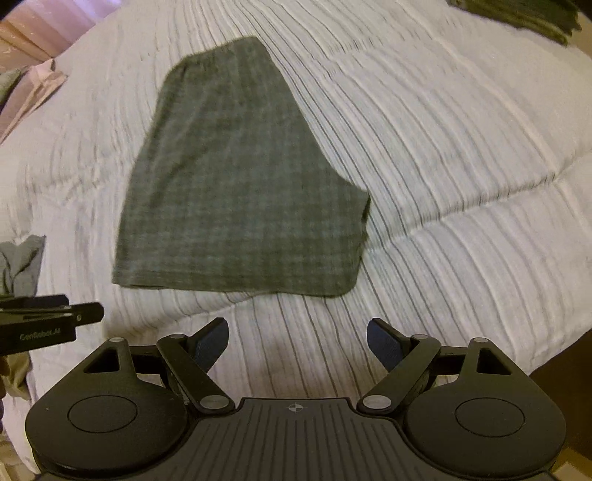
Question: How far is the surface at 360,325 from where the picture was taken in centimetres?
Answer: 22.3 centimetres

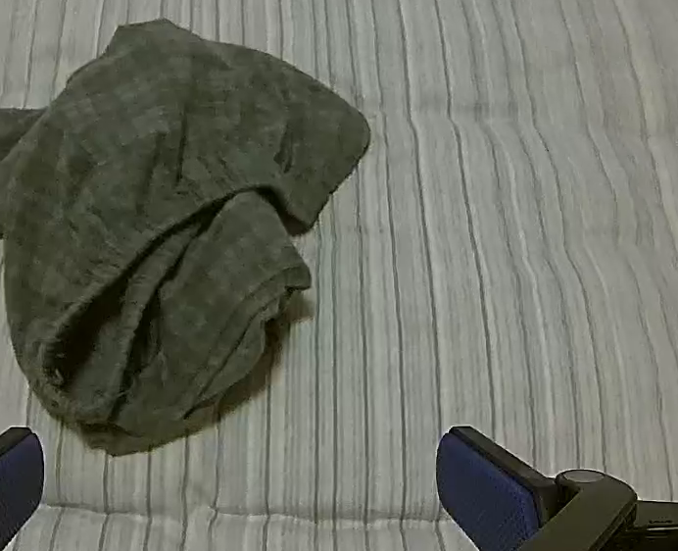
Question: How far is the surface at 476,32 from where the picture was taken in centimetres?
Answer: 50.0 centimetres

